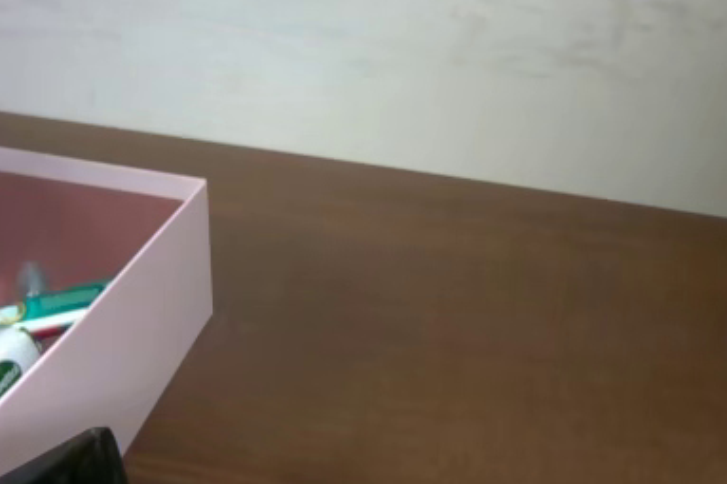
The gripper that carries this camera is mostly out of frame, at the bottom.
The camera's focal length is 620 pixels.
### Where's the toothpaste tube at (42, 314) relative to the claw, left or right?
left

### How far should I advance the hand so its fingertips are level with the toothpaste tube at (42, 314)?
approx. 0.212 m

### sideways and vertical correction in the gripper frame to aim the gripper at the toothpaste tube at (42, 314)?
left by 0.207 m, then down by 0.106 m

